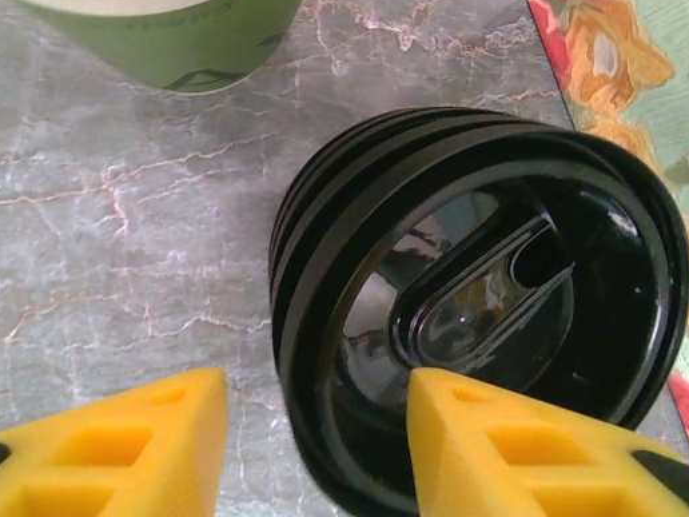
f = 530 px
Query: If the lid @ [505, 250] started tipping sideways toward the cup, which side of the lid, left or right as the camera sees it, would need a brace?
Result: left
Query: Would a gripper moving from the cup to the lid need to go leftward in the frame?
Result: no
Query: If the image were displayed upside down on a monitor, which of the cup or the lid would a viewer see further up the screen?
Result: the lid
